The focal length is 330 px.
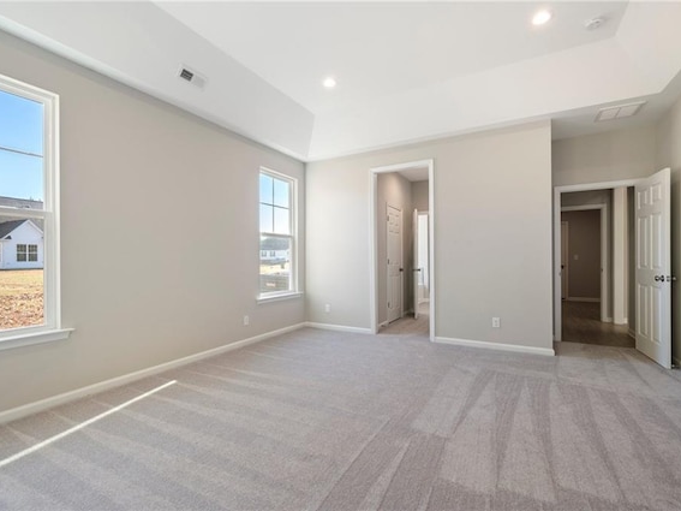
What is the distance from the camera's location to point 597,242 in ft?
27.6

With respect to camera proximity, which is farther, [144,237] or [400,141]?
[400,141]

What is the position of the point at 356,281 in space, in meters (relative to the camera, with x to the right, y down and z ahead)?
(0.23, 0.41, 5.02)

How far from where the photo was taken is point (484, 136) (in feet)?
13.6

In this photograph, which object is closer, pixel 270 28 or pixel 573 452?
pixel 573 452

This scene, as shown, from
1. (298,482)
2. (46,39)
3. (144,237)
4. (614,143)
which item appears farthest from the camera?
(614,143)

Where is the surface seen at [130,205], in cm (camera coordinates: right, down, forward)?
(-193, -46, 294)

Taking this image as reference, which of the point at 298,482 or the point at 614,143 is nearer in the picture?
the point at 298,482

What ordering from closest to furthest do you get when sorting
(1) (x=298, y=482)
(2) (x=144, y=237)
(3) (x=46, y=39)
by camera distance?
(1) (x=298, y=482), (3) (x=46, y=39), (2) (x=144, y=237)

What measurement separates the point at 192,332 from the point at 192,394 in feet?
3.20

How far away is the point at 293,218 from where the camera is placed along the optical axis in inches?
206

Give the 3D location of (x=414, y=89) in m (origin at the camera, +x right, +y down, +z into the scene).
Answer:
(0.85, -1.91, 3.79)

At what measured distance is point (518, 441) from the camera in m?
2.05

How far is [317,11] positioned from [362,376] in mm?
3149

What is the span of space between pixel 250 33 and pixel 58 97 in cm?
160

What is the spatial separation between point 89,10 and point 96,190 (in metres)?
1.29

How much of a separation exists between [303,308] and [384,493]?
3.84 m

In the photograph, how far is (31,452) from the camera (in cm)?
188

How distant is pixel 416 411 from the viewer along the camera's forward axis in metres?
2.45

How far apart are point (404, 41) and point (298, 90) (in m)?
1.35

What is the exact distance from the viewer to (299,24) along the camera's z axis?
2.68 m

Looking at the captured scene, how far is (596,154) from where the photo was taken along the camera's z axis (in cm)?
440

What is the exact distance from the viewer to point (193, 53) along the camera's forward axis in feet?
9.38
